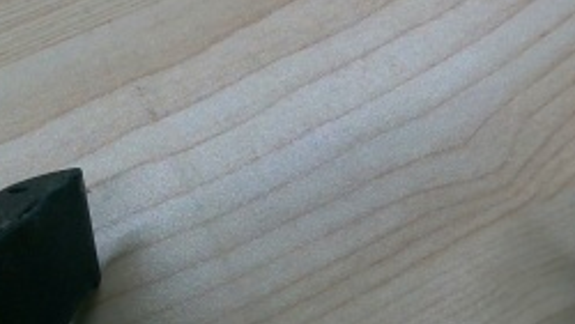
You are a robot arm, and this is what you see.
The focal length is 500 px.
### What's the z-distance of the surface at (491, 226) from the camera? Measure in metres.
0.100 m

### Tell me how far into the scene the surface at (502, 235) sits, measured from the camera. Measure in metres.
0.099 m

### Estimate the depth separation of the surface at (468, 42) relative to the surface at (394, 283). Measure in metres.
0.024 m

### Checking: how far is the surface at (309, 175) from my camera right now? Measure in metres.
0.106 m

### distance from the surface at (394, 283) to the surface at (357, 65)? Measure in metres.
0.051 m

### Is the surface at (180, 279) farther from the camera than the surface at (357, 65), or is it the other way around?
the surface at (357, 65)

